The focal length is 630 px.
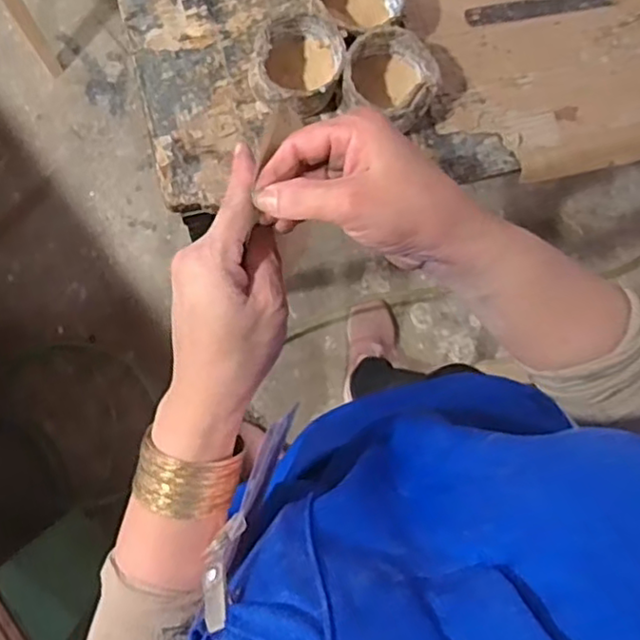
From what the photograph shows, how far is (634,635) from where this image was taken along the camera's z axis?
216 mm

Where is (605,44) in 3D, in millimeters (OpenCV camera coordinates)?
(264, -266, 607)

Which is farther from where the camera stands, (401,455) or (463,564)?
(401,455)

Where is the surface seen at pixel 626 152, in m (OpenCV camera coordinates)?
(0.274, -0.160, 0.607)

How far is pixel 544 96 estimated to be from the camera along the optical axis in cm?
59.1

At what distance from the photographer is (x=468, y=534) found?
270 mm

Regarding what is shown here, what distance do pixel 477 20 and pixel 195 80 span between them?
0.276 m

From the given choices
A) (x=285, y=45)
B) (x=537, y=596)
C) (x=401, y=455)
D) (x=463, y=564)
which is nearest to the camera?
(x=537, y=596)

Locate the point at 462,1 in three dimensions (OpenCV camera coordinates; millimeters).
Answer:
(135, -311, 592)

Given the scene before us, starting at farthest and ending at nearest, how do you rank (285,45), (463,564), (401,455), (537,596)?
(285,45), (401,455), (463,564), (537,596)

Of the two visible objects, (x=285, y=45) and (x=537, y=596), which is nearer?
(x=537, y=596)

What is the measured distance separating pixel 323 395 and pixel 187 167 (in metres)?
0.868

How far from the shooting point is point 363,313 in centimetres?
136.7

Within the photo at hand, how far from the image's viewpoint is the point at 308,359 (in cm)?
135.3

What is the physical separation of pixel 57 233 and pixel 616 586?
4.253ft

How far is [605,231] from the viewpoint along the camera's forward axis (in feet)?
4.931

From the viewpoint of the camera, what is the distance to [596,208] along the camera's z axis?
58.42 inches

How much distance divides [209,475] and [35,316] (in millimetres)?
1116

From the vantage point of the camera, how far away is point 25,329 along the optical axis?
1280 mm

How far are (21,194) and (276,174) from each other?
116.8 centimetres

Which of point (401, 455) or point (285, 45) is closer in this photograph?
point (401, 455)

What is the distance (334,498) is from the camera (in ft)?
1.009

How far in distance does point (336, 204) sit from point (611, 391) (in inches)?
6.56
